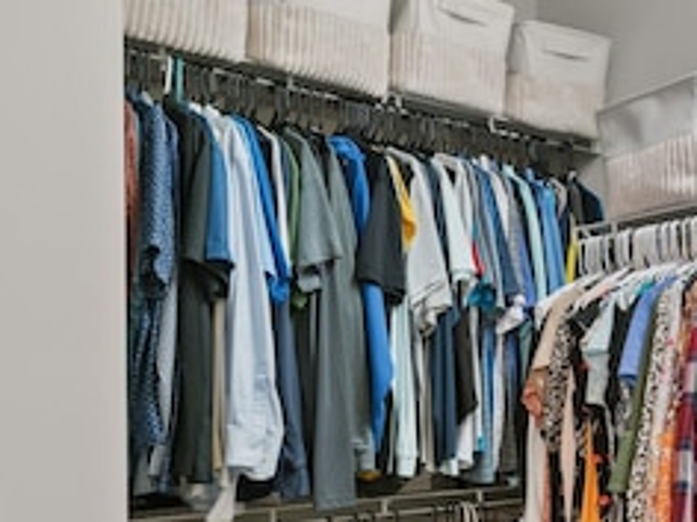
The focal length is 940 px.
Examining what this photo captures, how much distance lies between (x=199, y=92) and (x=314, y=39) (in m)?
0.31

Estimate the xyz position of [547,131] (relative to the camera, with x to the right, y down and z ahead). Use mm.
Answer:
(596, -378, 2773)

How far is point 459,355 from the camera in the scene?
93.2 inches

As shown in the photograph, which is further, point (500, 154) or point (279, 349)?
point (500, 154)

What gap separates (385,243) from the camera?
2.27 meters

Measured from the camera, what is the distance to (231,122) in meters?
2.23

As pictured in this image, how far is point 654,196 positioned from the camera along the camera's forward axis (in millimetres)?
2357

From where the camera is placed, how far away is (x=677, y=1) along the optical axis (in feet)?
8.82

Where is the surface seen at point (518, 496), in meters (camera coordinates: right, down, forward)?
(0.51, 0.71, 2.70)

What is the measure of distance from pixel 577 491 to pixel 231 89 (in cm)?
130

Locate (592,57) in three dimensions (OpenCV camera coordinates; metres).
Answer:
(0.74, -0.61, 2.83)

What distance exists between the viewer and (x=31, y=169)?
4.97 ft

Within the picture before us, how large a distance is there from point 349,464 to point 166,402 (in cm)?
42

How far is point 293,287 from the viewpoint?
220cm

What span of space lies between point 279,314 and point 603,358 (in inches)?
29.5

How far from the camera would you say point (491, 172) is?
2.58 metres

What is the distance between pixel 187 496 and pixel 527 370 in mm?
926

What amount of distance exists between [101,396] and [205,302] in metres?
0.59

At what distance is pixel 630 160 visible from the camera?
2.44 meters
